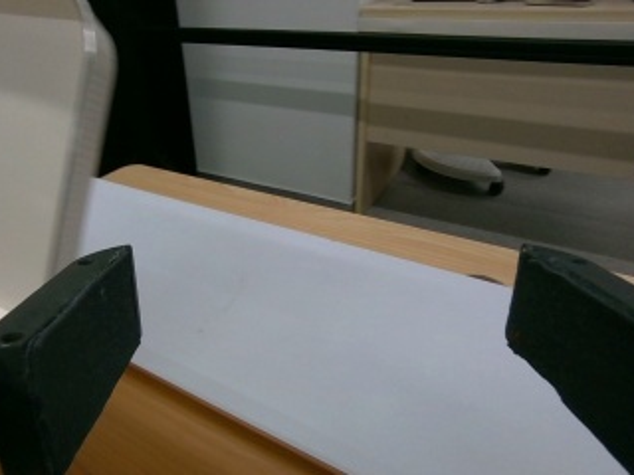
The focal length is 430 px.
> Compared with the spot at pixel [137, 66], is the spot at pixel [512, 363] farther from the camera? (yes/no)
No
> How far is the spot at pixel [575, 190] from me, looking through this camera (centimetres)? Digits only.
185.0
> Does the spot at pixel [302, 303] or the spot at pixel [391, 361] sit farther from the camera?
spot at pixel [302, 303]
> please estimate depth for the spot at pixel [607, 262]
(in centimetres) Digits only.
143.6
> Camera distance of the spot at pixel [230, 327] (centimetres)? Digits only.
33.9
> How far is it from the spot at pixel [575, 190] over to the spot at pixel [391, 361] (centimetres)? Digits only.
186.3
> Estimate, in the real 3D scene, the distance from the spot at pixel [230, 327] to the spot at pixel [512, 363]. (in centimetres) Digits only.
20.8
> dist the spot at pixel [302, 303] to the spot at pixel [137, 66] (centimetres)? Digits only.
122.8
